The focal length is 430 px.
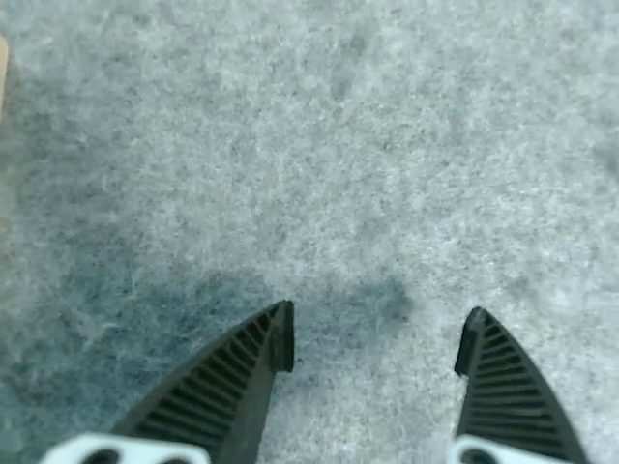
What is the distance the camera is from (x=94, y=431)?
133 mm

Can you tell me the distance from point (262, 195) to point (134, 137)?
0.162 ft

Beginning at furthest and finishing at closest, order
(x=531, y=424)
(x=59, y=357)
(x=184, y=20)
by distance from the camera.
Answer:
(x=184, y=20)
(x=59, y=357)
(x=531, y=424)

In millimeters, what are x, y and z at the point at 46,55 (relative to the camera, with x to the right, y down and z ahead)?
(-100, -64, 159)

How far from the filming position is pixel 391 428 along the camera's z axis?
0.136 metres

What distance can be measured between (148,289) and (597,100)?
0.172 m

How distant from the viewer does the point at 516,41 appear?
0.165 meters

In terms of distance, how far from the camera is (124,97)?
0.512 feet

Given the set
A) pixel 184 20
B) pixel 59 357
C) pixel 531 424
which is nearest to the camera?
pixel 531 424

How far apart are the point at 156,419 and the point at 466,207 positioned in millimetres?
115

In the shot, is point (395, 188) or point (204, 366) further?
point (395, 188)

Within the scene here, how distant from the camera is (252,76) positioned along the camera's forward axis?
15.9 centimetres

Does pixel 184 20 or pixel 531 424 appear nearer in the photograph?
pixel 531 424

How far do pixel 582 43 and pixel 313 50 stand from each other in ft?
0.334

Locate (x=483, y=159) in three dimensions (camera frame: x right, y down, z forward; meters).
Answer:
(0.057, -0.026, 0.154)

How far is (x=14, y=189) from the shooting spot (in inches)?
5.84

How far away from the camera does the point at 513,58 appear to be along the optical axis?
163 millimetres

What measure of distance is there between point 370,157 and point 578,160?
7.4cm

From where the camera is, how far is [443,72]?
161mm

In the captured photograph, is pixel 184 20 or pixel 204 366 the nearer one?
pixel 204 366

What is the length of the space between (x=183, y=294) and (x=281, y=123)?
0.068m

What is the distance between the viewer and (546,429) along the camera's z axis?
8.2cm

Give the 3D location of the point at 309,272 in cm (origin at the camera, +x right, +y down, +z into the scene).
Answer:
(-0.4, 1.3, 14.5)
